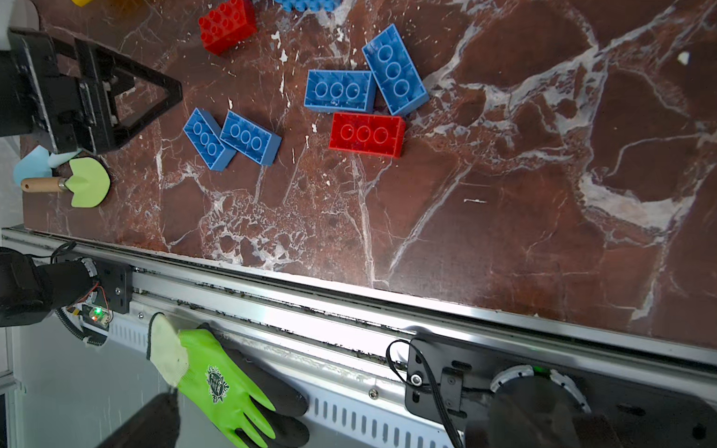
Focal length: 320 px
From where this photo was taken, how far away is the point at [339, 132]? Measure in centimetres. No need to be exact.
30
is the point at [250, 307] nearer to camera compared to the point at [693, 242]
no
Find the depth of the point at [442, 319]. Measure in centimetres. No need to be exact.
29
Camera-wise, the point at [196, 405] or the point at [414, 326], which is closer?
point at [414, 326]
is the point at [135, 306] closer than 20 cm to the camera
no
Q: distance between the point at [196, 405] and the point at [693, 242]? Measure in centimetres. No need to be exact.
50
